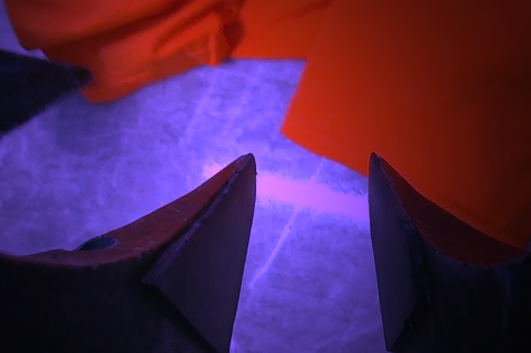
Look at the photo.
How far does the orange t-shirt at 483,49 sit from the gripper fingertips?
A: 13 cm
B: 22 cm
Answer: A
